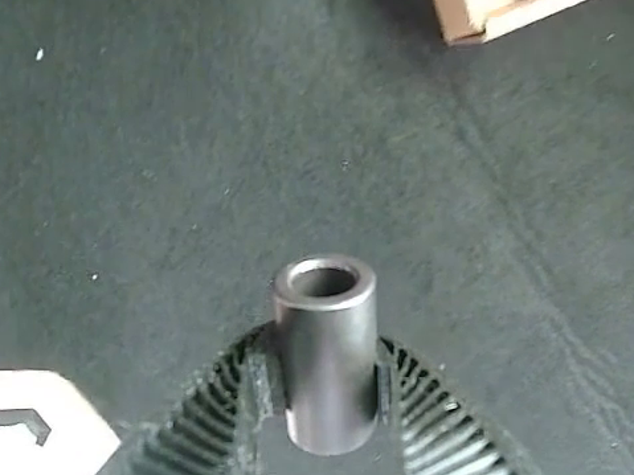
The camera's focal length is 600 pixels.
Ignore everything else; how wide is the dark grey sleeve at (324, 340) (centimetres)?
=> 2.0 centimetres
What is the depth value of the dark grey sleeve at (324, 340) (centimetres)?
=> 11.4 centimetres
